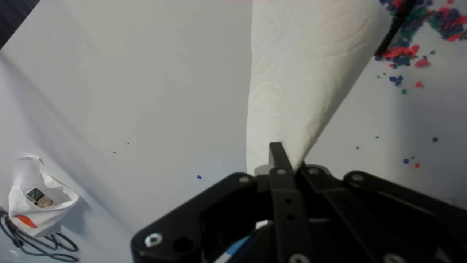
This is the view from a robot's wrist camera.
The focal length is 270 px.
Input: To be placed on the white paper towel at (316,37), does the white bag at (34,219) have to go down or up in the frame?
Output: up
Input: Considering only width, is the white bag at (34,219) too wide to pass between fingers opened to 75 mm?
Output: yes
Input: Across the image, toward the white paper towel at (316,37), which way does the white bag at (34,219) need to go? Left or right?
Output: right
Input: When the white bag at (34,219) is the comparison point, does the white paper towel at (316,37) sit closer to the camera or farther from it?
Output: closer
